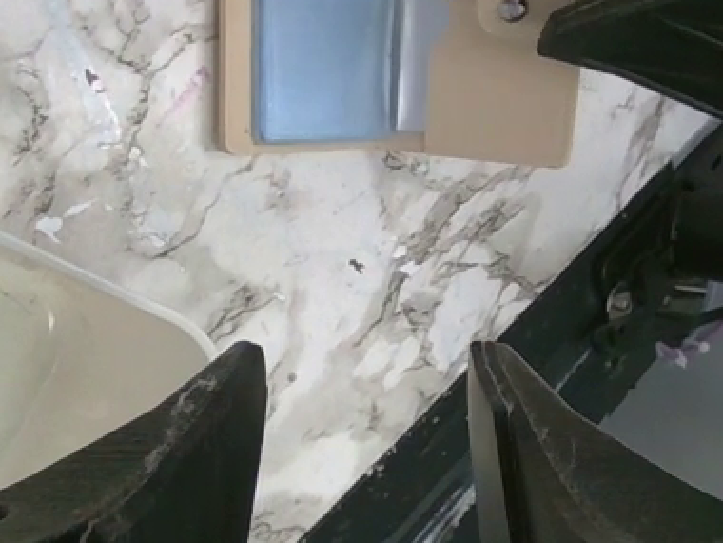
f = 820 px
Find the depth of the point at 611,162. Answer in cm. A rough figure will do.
48
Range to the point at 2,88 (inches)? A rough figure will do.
9
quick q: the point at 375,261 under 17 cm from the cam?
No
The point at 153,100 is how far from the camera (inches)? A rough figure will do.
11
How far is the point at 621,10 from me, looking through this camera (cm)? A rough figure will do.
23
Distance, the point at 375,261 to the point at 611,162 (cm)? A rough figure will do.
20
